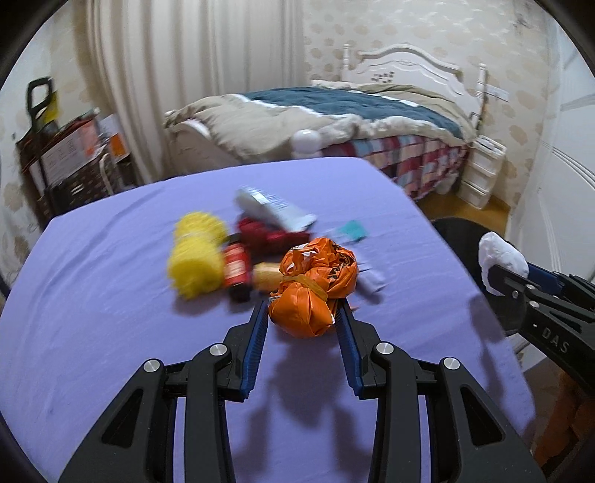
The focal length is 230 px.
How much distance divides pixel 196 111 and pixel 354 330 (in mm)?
1161

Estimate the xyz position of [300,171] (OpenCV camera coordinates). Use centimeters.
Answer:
(0.1, -12.8, 36.1)

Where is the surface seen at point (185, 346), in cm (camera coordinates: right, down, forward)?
(-9.0, 7.6, 15.2)

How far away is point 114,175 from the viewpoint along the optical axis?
0.888m

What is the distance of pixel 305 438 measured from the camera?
0.105m

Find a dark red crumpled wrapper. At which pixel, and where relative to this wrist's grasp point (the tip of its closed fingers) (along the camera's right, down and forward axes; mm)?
(268, 232), offset (-30, -51, 82)

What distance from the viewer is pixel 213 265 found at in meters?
0.175

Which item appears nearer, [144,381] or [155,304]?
[144,381]

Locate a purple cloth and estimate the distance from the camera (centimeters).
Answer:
(112, 297), 17.9 centimeters

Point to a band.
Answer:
(314, 288)

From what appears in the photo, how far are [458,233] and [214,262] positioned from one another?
1.494 ft

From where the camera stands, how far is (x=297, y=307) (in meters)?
0.095

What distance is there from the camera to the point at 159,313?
0.565 ft

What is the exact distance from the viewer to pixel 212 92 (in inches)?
58.41

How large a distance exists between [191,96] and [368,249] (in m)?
1.995

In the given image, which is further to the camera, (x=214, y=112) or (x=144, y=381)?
(x=214, y=112)

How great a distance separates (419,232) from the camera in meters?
0.243

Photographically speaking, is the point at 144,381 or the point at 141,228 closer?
the point at 144,381

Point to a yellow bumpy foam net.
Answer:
[195, 256]

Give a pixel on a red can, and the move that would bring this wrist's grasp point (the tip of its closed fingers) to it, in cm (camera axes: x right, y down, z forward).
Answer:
[236,271], offset (-5.2, -1.7, 5.0)

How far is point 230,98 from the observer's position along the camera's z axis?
0.939 m

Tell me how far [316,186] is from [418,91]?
1.851 metres
